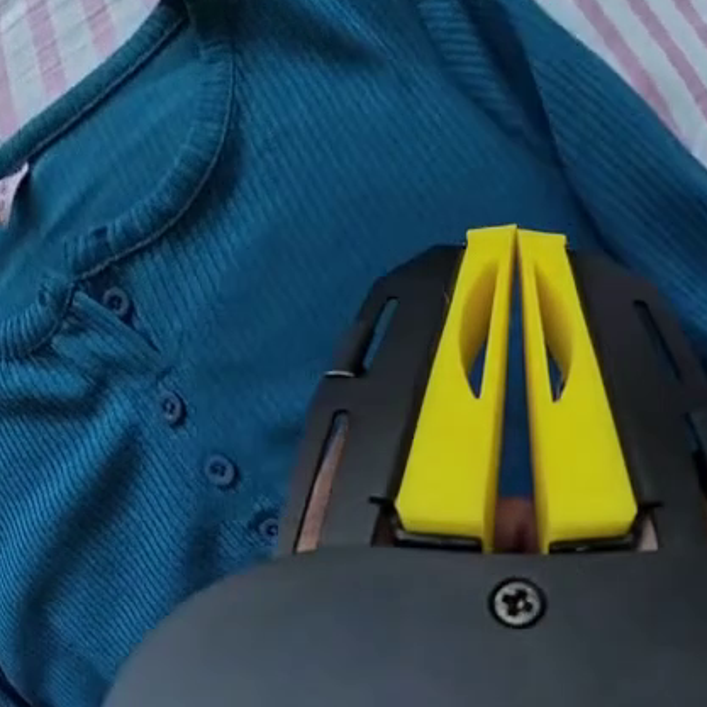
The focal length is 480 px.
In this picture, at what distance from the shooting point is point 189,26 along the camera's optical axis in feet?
0.89

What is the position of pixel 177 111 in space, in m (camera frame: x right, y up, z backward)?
(-0.120, 0.142, -0.275)

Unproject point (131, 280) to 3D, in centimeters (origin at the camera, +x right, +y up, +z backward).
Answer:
(-13.8, 3.7, -28.6)

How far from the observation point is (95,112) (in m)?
0.28

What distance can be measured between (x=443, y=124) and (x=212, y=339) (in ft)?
0.62

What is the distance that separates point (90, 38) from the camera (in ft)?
0.92

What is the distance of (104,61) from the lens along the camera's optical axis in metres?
0.27

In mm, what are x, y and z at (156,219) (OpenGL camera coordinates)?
(-123, 74, -280)

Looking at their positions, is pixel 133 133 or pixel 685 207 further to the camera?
pixel 133 133

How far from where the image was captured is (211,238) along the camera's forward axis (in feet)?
0.93

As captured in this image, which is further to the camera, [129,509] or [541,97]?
[129,509]

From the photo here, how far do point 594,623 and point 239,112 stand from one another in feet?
1.00

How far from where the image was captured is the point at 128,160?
27.9 cm

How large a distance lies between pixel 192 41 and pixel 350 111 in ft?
0.40

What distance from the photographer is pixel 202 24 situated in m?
0.26

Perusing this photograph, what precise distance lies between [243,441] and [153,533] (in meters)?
0.09

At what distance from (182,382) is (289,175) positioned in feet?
0.45

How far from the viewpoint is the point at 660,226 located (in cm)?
23.9

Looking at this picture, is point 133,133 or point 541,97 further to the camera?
point 133,133

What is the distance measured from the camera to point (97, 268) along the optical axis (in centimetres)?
28.2

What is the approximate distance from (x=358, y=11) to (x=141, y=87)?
15.2 centimetres
